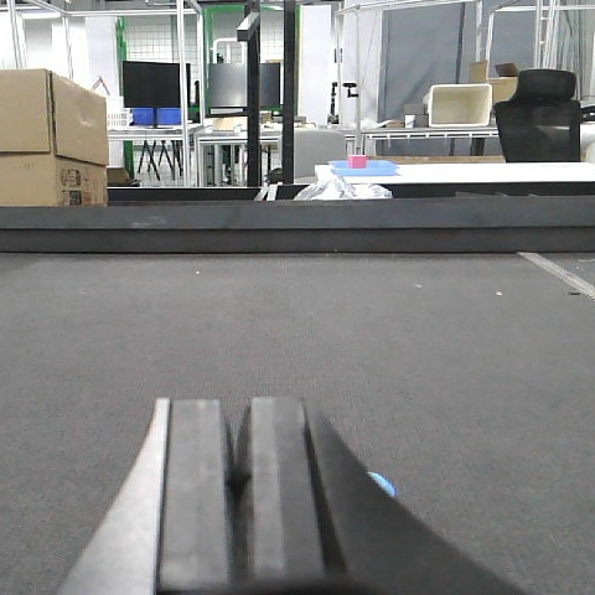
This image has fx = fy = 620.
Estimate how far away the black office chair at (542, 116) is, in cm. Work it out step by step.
True size ≈ 34.5 cm
Edge pixels: (495, 116), (580, 116)
Apparent size = 580 - 495 = 85 px
Depth = focal length * true size / apparent size = 620 * 34.5 / 85 = 251.6 cm
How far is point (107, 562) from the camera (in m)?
0.077
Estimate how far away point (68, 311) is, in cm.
73.1
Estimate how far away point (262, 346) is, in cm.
61.6
